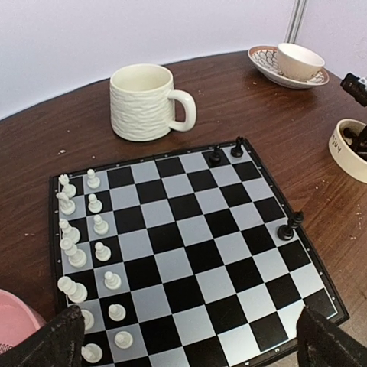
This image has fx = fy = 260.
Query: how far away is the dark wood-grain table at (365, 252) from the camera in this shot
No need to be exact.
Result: 11 inches
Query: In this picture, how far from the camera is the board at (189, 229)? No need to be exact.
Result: 11 inches
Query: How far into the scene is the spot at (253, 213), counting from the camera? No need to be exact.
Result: 11 inches
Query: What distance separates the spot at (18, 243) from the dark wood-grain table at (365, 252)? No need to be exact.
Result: 17 inches
